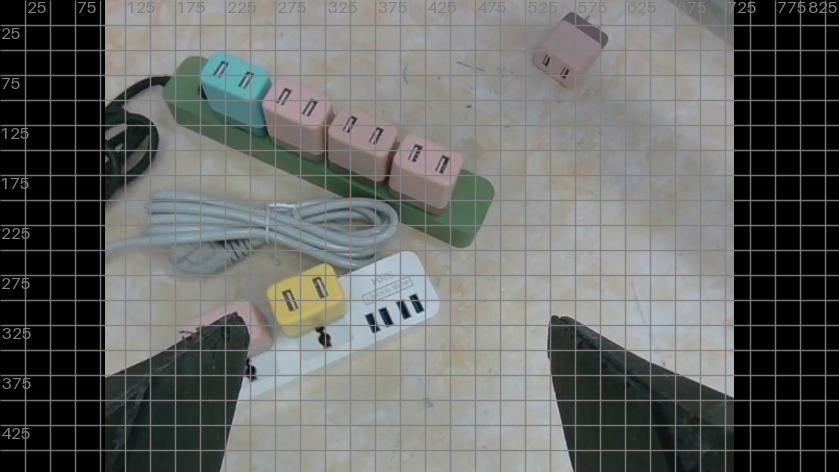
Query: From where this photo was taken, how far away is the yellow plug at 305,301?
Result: about 28.5 centimetres
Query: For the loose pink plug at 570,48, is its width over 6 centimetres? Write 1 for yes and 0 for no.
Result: 0
